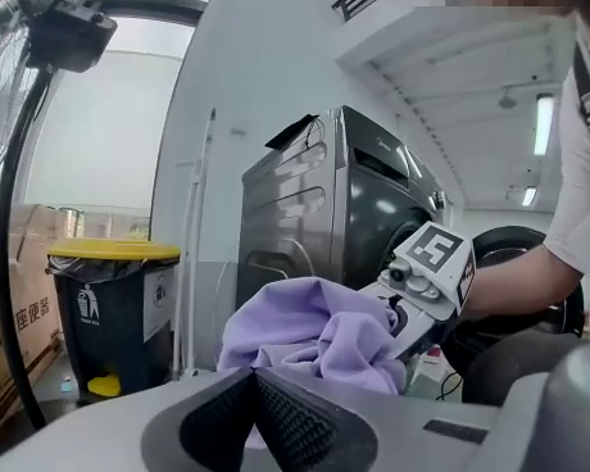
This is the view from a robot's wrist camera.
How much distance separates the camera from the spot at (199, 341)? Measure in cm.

That's 60.1cm.

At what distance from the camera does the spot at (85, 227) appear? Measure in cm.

It's about 61.1cm away.

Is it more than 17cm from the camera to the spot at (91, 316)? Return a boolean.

True

